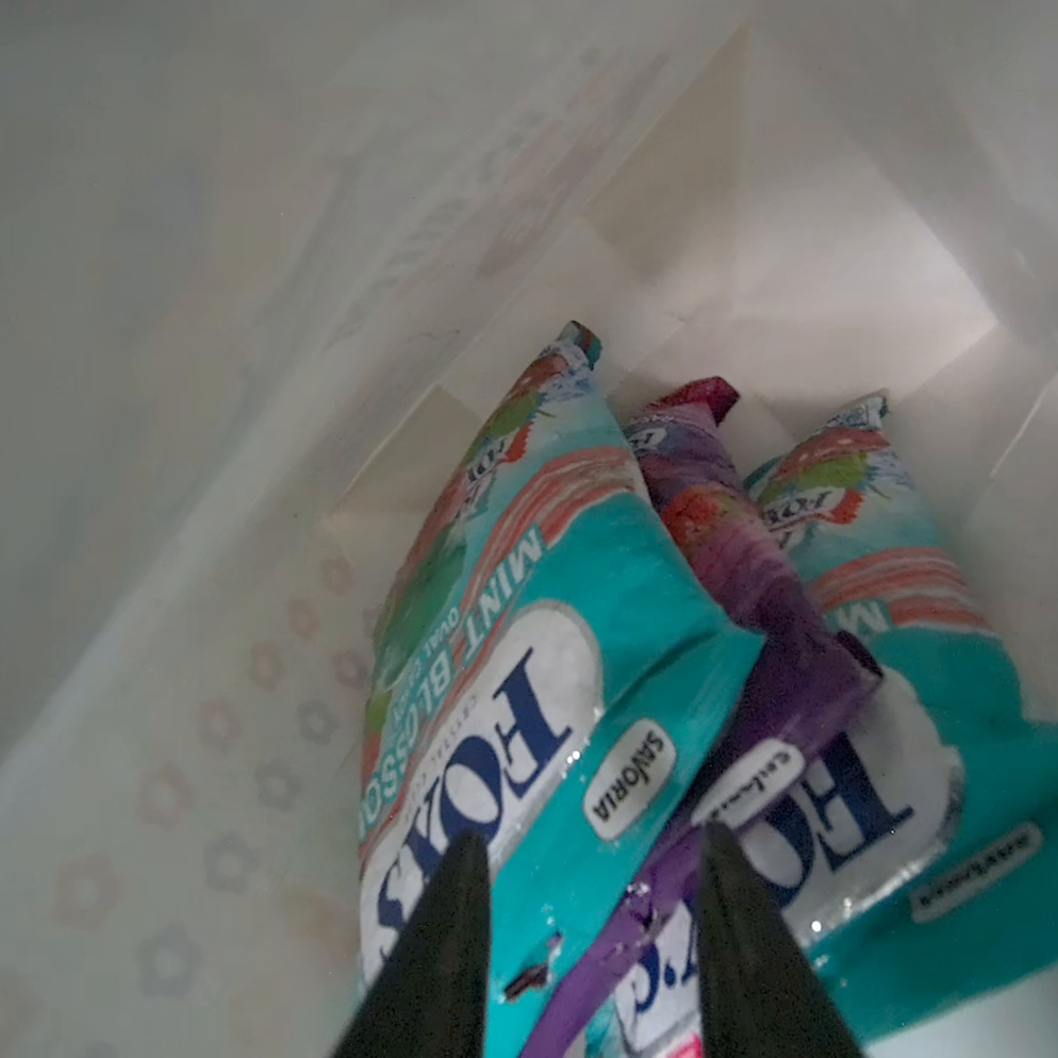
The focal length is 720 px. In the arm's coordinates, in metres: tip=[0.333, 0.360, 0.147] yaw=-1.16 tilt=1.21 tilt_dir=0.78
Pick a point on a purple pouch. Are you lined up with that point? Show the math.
Purple pouch: pixel (799, 692)
Going straight down, the gripper lands at: (791, 888)
Error right in the image ≈ 0.012 m
Error up in the image ≈ 0.028 m
Image right, in the arm's axes = (cos(yaw), sin(yaw)) = (cos(-1.16), sin(-1.16)) = (0.399, -0.917)
Image up, in the arm's axes = (-sin(yaw), cos(yaw)) = (0.917, 0.399)
Move = error right * image right + error up * image up = 0.012 * (0.399, -0.917) + 0.028 * (0.917, 0.399) = (0.030, 0.000) m
New position = tip + move = (0.333, 0.360) + (0.030, 0.000) = (0.363, 0.360) m
Length of the move = sqrt(0.030^2 + 0.000^2) = 0.030 m
Lined up (within 0.02 m)? 0.030 >= 0.02, so no
